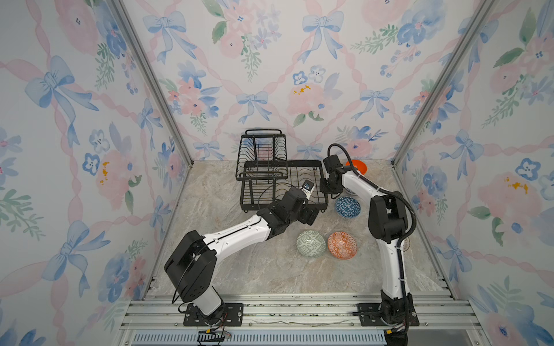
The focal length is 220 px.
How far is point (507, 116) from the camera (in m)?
0.645
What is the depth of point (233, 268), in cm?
86.4
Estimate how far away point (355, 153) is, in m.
1.211
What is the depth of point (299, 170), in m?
1.161
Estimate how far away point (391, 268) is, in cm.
63.4
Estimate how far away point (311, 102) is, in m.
0.993
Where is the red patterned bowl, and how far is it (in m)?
(342, 246), 0.904 m
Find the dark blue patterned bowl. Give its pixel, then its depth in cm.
(347, 207), 102.2 cm
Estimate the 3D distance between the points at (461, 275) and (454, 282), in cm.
5.4
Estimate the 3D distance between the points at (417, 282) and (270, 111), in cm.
94.7
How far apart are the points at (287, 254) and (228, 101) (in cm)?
72.4
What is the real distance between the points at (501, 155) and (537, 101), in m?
0.161
